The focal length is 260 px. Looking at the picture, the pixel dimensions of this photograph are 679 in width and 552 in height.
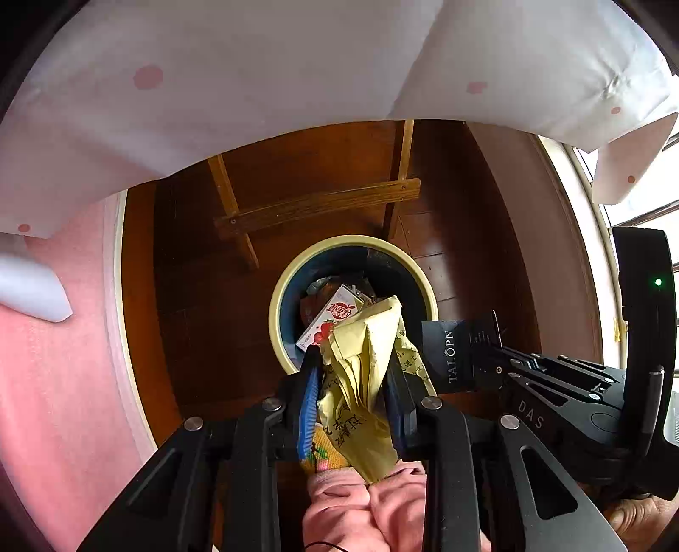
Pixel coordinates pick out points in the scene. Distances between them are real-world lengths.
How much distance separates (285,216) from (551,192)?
61.4cm

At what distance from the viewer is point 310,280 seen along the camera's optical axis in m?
0.51

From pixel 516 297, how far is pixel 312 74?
832 mm

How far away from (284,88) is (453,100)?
10.0 centimetres

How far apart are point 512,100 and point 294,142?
726mm

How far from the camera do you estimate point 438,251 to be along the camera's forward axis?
69.4 centimetres

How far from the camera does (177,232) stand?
0.62m

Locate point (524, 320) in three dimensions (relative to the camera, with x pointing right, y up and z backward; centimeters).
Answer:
(54.5, -8.6, -67.3)

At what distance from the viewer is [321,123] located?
128 millimetres

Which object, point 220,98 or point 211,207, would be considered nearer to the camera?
point 220,98

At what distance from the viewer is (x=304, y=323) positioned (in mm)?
527

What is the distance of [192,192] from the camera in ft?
2.10

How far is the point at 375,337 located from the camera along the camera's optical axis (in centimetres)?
9.7

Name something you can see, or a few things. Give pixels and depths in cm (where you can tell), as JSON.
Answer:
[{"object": "bin", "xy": [293, 272], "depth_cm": 37.5}, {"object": "black card", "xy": [450, 357]}, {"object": "crumpled yellow wrapper", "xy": [365, 370], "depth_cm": 9.5}, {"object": "white cloth", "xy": [255, 85], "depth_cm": 8.4}]

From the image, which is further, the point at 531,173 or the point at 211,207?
the point at 211,207

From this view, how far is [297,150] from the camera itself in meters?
0.69

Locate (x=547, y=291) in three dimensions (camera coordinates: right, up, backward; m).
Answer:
(0.533, 0.004, -0.554)

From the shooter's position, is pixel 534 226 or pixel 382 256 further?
pixel 534 226
